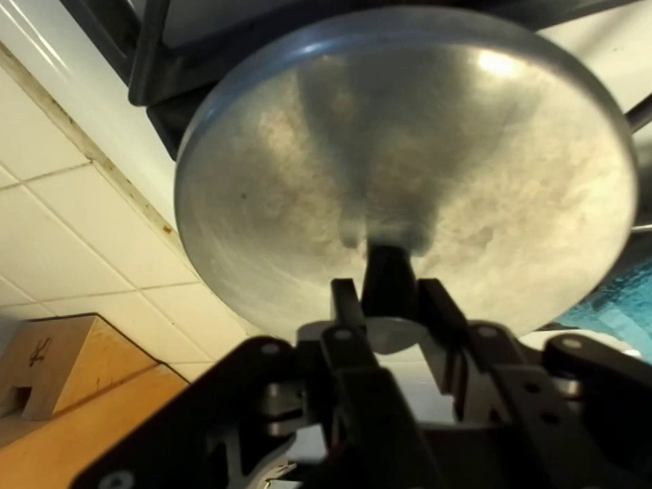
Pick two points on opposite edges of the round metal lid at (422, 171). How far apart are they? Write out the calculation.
Physical size ≈ 13.6 cm
Edge pixels: (176, 177), (634, 166)
Apparent size = √((634 - 176)² + (177 - 166)²) = 458 px
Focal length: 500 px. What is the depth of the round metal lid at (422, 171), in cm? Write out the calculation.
Distance = focal length × physical size / apparent size = 500 × 13.6 / 458 = 14.8 cm
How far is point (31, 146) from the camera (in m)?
0.274
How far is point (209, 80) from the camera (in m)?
0.220
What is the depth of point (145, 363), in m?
0.448
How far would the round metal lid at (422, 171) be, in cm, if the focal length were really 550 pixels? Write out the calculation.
Distance = focal length × physical size / apparent size = 550 × 13.6 / 458 = 16.3 cm
